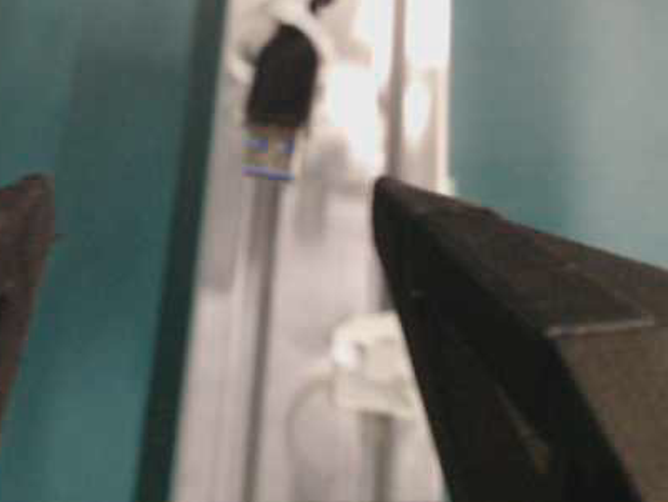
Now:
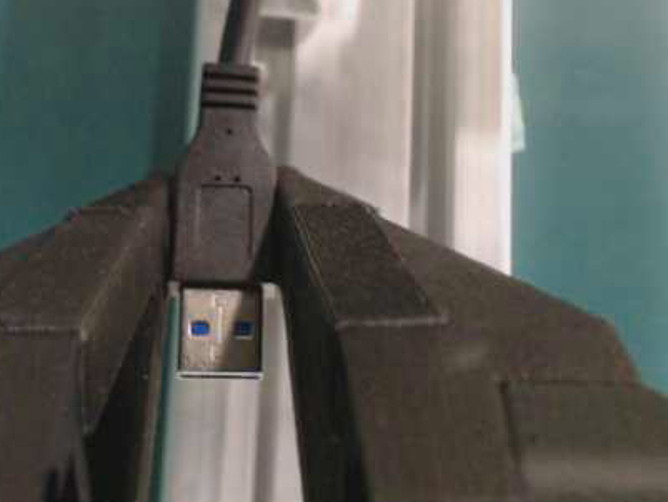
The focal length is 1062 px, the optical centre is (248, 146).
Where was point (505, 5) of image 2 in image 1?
[443, 120]
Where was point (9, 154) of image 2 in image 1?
[62, 221]
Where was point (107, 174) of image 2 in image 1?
[138, 239]
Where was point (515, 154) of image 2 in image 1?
hidden
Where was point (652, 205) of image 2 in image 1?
hidden
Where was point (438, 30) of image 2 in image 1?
[393, 136]
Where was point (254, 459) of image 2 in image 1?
[246, 447]
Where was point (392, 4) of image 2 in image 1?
[359, 116]
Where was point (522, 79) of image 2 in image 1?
[458, 180]
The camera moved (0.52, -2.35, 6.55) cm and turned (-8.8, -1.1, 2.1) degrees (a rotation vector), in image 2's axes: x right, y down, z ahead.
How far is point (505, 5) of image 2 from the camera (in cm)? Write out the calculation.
In image 1: (443, 120)
Lens distortion: small
Corrected for the turn = (443, 120) rotated by (8.8, 1.1, -2.1) degrees = (463, -53)
Parallax in y = -53 − 5 = -58 px
Pixels from centre = -53 − 146 = -199 px
Depth = (focal length × move down − pixels from centre × move ahead) ÷ parallax = (1062 × (-2.35) − (-199) × 6.55) ÷ (-58) = (-2495.7 − (-1303.45)) ÷ (-58) = -1192.25 ÷ (-58) = 20.6 cm
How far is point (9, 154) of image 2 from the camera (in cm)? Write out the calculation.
In image 1: (62, 221)
Lens distortion: small
Corrected for the turn = (62, 221) rotated by (8.8, 1.1, -2.1) degrees = (83, 64)
Parallax in y = 64 − 154 = -90 px
Pixels from centre = 64 − 146 = -82 px
Depth = (focal length × move down − pixels from centre × move ahead) ÷ parallax = (1062 × (-2.35) − (-82) × 6.55) ÷ (-90) = (-2495.7 − (-537.1)) ÷ (-90) = -1958.6 ÷ (-90) = 21.8 cm
